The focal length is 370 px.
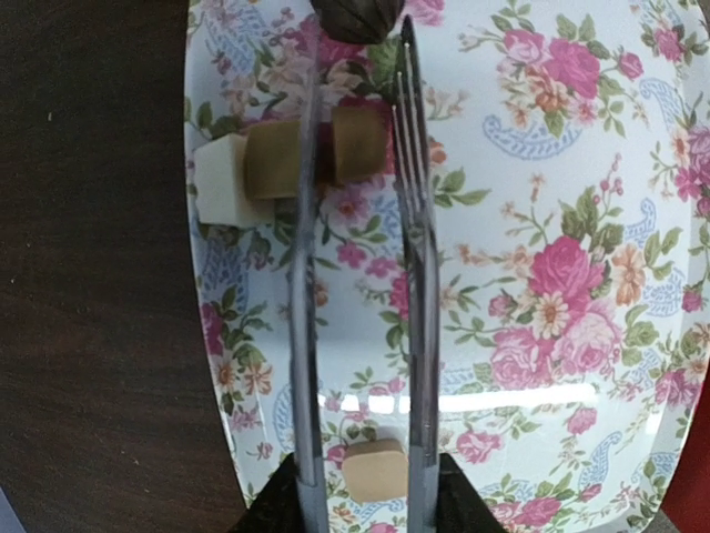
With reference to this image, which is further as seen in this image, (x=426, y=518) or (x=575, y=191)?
(x=575, y=191)

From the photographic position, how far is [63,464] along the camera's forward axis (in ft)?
0.518

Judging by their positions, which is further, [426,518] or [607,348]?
[607,348]

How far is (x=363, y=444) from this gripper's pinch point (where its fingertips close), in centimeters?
4.8

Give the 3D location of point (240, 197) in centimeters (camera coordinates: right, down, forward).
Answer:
(-3.6, -2.3, 10.2)

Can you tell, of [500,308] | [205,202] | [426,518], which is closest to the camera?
[426,518]

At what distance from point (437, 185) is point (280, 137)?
0.054 m

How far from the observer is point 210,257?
11.8 centimetres

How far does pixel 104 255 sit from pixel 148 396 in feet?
0.214

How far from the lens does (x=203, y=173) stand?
102mm

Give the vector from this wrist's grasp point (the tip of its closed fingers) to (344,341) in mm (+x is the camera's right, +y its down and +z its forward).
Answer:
(-8, -30, 40)

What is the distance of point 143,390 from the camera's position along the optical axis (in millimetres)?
144

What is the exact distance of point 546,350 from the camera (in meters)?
0.132

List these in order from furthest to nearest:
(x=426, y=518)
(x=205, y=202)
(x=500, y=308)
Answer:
(x=500, y=308) → (x=205, y=202) → (x=426, y=518)

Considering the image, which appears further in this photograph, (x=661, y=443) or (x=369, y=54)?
(x=661, y=443)

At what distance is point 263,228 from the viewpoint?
0.416ft

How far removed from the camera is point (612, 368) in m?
0.134

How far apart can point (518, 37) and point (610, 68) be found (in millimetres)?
42

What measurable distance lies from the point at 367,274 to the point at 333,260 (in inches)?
0.50

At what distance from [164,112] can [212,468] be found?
15.6cm

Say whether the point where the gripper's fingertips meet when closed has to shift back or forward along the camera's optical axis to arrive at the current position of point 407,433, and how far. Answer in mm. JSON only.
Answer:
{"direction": "forward", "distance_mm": 47}

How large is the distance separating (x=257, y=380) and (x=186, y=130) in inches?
3.73

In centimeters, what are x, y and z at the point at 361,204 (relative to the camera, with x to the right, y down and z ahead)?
(-0.1, -2.5, 12.4)

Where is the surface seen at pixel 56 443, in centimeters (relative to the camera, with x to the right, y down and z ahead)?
(-18.3, 9.8, 15.4)

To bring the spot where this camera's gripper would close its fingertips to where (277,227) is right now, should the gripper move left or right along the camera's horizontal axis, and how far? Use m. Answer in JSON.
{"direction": "left", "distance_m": 0.031}

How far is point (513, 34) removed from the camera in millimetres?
111

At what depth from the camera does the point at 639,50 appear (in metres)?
0.108
